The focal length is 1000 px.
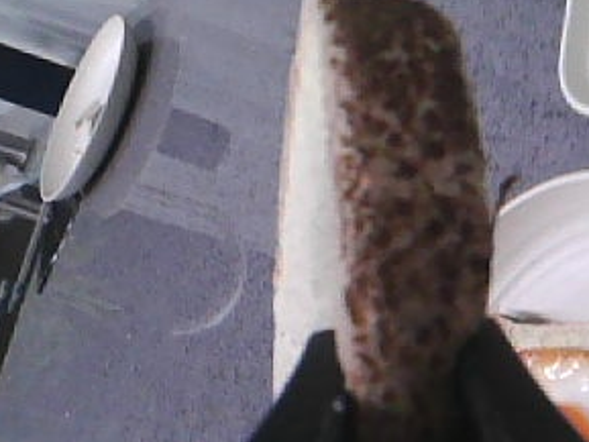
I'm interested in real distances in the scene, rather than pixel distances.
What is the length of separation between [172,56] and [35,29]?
427 mm

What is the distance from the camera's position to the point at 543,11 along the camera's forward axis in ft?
1.451

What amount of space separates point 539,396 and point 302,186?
68 mm

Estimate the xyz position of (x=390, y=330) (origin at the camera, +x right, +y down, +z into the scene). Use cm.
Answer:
(0.9, 1.0, 9.4)

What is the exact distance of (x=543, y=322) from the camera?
1.156ft

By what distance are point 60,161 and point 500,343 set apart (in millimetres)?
1080

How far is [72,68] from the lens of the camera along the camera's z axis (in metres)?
1.289

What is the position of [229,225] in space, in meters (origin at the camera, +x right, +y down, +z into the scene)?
(-0.044, 0.002, 0.701)

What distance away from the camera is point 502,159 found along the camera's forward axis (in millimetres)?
433

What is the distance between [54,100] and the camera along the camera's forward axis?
1.295m

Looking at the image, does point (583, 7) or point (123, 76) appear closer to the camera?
point (583, 7)

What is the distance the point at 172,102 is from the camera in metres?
0.926

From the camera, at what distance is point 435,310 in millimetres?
95

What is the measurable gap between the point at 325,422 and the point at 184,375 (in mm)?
599

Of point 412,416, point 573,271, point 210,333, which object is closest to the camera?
point 412,416

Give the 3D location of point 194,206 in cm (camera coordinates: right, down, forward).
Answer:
(-7.6, -1.1, 77.8)

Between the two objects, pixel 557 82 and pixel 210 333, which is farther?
pixel 210 333

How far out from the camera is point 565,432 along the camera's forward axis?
8.7 centimetres

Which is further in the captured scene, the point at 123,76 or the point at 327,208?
the point at 123,76

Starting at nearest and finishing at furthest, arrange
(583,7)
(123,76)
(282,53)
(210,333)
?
(583,7), (210,333), (282,53), (123,76)

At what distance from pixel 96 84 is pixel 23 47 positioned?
0.300 metres

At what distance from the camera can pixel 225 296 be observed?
662 mm

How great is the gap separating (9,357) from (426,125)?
109.9 centimetres
